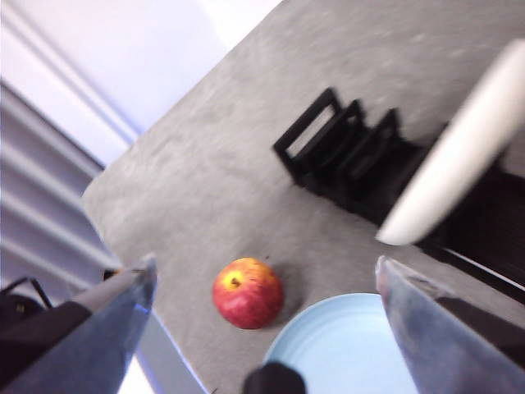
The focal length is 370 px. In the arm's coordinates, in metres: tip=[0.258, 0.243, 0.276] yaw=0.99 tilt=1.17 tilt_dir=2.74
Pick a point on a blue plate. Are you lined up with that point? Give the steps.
Blue plate: pixel (344, 349)
Going straight down, the gripper lands: below the image
Error right in the image ≈ -0.024 m
Error up in the image ≈ 0.068 m
Image right, in the arm's axes = (cos(yaw), sin(yaw)) = (cos(0.99), sin(0.99)) = (0.549, 0.836)
Image up, in the arm's axes = (-sin(yaw), cos(yaw)) = (-0.836, 0.549)
Move = error right × image right + error up × image up = -0.024 × (0.549, 0.836) + 0.068 × (-0.836, 0.549) = (-0.070, 0.017) m
Target = tip + move = (0.258, 0.243) + (-0.070, 0.017) = (0.188, 0.260) m
Length of the move = √((-0.070)² + 0.017²) = 0.072 m
Lined up (within 0.02 m)? 0.072 ≥ 0.02, so no
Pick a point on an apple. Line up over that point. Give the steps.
Apple: pixel (248, 292)
Going straight down, the gripper lands: below the image
Error right in the image ≈ -0.105 m
Error up in the image ≈ 0.116 m
Image right, in the arm's axes = (cos(yaw), sin(yaw)) = (cos(0.99), sin(0.99)) = (0.549, 0.836)
Image up, in the arm's axes = (-sin(yaw), cos(yaw)) = (-0.836, 0.549)
Move = error right × image right + error up × image up = -0.105 × (0.549, 0.836) + 0.116 × (-0.836, 0.549) = (-0.155, -0.024) m
Target = tip + move = (0.258, 0.243) + (-0.155, -0.024) = (0.103, 0.219) m
Length of the move = √((-0.155)² + (-0.024)²) = 0.157 m
Already lined up (within 0.02 m)? 0.157 ≥ 0.02, so no
